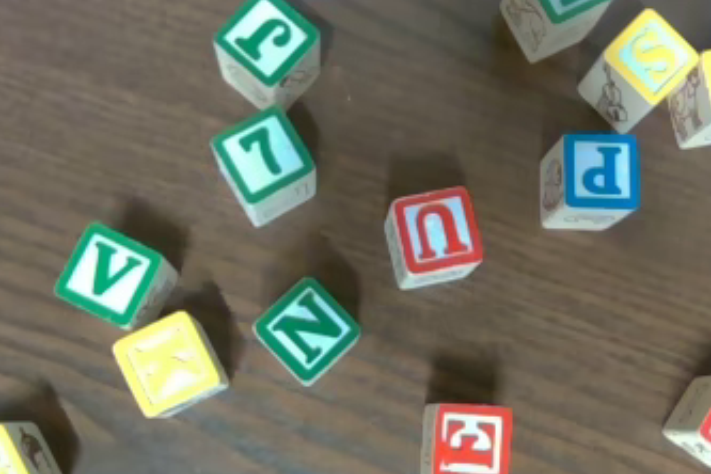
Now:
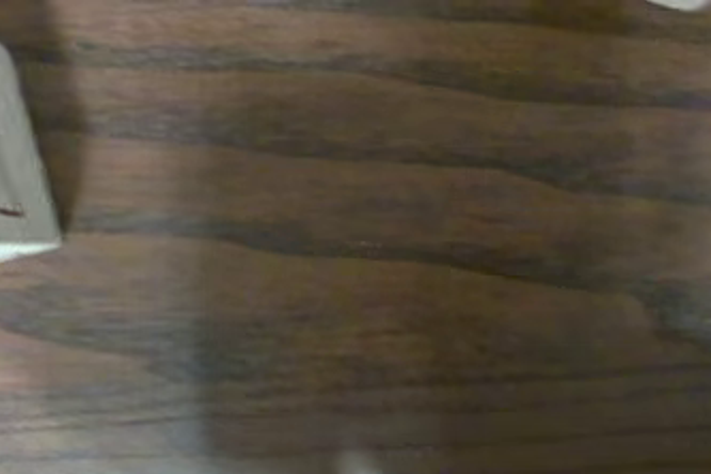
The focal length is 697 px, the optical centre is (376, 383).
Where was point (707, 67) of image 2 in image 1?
out of view
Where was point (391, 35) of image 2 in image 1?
[616, 443]
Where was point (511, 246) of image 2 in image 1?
out of view
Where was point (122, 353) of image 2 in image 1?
out of view
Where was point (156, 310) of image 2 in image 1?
out of view
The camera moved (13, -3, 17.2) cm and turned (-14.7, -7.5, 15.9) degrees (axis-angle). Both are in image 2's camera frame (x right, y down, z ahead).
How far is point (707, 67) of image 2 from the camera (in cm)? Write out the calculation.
Match in image 1: out of view, so can't triangulate
Estimated depth ≈ 10.1 cm
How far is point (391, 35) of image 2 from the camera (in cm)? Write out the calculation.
Match in image 1: (616, 443)
Lens distortion: small
With the camera's turn undone = (616, 443) rotated by (14.7, 7.5, -15.9) degrees = (712, 175)
Parallax in x = 712 − 391 = 321 px
Pixels from centre = 712 − 376 = 336 px
Depth = (focal length × move right − pixels from centre × move ahead) ÷ parallax = (697 × 13 − 336 × 17.2) ÷ 321 = (9061 − 5779.2) ÷ 321 = 3281.8 ÷ 321 = 10.2 cm
